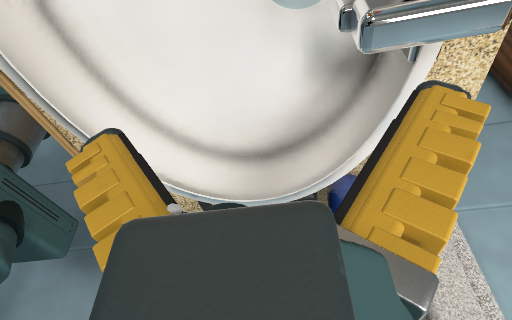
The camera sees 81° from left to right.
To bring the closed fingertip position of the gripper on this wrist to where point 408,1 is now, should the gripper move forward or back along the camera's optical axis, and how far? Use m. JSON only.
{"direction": "forward", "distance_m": 0.085}

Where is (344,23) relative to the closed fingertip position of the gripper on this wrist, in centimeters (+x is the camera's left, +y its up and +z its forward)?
(-6.9, 10.0, 11.8)

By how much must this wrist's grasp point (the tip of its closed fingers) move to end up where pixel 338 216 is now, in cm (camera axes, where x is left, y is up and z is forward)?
(-1.9, -2.7, -4.7)

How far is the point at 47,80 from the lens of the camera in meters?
0.38

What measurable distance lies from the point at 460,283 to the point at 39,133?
3.557ft

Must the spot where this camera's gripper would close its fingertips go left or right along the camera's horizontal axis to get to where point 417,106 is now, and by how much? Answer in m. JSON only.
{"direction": "right", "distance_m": 0.050}

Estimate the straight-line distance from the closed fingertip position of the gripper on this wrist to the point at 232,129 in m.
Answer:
0.45

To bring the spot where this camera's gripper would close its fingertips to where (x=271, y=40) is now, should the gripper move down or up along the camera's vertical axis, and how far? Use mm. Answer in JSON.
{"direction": "up", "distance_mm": 160}

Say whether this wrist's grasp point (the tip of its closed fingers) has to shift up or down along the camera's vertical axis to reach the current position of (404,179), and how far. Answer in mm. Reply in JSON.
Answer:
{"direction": "down", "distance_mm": 17}

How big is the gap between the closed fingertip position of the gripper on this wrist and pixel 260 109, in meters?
0.41

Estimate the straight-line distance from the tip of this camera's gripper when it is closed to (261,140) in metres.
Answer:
0.47

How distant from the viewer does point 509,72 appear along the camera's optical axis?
103.5 cm

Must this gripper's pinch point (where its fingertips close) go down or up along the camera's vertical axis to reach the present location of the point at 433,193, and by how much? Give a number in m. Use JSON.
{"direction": "down", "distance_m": 0.021}

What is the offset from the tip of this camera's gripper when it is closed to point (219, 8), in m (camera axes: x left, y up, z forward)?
(0.052, 0.188, 0.271)

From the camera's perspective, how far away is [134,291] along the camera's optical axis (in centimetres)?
3.7

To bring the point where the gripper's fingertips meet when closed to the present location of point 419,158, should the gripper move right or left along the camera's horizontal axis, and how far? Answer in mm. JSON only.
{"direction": "right", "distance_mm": 43}

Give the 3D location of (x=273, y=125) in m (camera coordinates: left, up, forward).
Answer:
(-0.033, 0.064, 0.565)

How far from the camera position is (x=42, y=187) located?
1.22 metres

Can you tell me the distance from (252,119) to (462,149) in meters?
0.48

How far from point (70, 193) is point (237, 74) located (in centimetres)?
100.4
